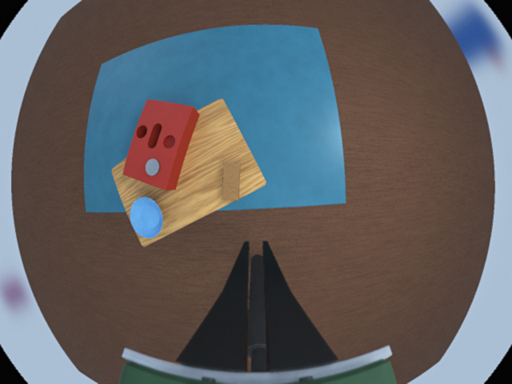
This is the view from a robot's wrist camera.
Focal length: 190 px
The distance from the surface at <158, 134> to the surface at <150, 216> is 21 cm.
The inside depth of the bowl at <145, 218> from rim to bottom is 2 cm.
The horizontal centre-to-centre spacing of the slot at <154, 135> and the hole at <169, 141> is 5 cm.
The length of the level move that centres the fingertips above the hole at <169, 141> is 24 cm.
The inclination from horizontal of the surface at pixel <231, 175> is 0 deg.
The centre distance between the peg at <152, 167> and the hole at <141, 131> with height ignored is 10 cm.
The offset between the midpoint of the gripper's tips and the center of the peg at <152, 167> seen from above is 25 cm.
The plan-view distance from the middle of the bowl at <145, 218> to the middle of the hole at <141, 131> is 21 cm.
